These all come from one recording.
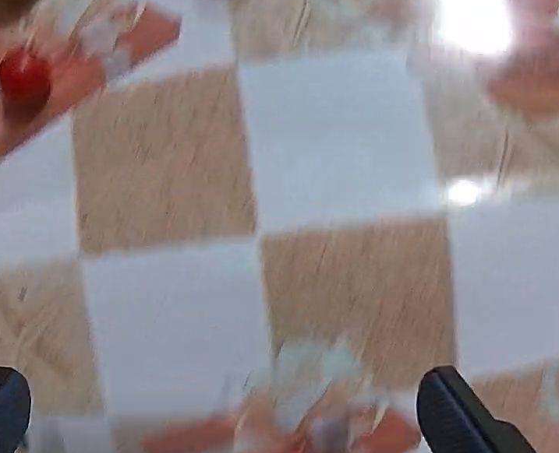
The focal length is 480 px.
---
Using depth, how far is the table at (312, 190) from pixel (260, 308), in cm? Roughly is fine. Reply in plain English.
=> I get 4 cm.
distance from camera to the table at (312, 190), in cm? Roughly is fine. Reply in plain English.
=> About 17 cm.
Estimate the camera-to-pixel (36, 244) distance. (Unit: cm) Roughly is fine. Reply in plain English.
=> About 17 cm from the camera.
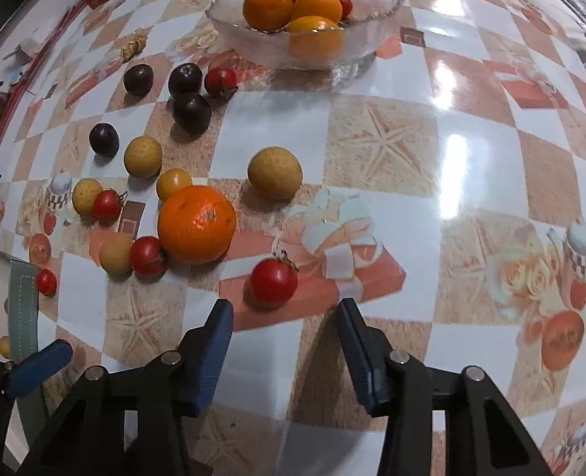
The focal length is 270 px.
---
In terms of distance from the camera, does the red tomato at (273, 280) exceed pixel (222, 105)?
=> no
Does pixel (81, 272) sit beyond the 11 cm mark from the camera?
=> yes
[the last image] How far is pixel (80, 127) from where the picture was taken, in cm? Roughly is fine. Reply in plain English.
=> About 18 cm.
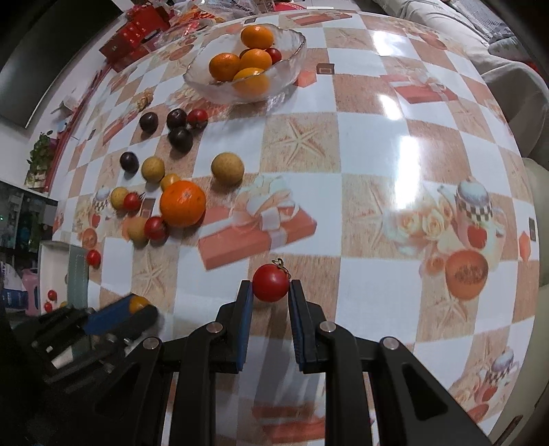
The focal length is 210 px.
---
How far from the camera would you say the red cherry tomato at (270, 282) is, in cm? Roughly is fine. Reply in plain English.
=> Maybe 11 cm.
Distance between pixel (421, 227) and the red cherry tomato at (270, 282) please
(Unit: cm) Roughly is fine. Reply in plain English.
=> The distance is about 12 cm.
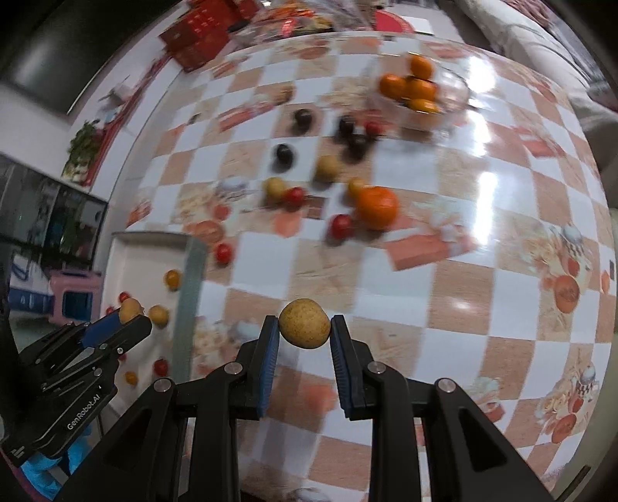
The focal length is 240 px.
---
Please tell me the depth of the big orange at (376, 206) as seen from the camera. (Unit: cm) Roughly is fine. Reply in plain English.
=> It's about 18 cm away.
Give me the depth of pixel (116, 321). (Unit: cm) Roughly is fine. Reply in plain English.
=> It's roughly 15 cm from the lens.
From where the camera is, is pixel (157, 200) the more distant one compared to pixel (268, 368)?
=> yes
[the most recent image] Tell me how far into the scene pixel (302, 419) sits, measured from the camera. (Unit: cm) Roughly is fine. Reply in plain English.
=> 20 cm from the camera.
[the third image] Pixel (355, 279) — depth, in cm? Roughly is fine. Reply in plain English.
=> Pixel (355, 279) sits about 14 cm away.
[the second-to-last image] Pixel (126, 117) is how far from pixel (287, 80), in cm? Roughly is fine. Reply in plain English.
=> 27 cm or so.
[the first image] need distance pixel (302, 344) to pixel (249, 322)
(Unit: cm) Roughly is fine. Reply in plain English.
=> roughly 2 cm
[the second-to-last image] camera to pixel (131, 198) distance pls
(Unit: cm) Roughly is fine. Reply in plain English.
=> It's 18 cm away.
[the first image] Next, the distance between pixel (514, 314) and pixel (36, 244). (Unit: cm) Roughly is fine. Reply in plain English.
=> About 18 cm apart.
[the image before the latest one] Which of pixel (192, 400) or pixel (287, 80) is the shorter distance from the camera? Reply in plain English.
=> It's pixel (192, 400).
